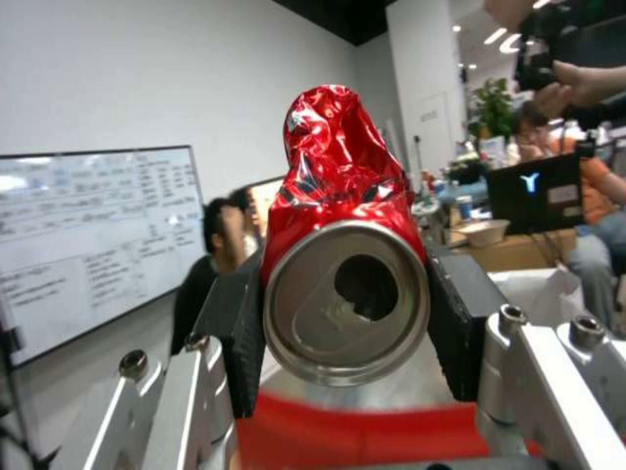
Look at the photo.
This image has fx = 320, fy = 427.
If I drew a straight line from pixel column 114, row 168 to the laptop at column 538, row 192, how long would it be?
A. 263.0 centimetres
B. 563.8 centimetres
A
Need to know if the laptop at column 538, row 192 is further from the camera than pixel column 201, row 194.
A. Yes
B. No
B
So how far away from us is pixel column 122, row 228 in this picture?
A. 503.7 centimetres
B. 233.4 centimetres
B
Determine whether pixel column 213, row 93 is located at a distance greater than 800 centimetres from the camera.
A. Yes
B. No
B
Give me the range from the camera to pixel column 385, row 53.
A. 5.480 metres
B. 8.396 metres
A
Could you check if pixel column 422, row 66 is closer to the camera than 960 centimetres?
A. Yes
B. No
A
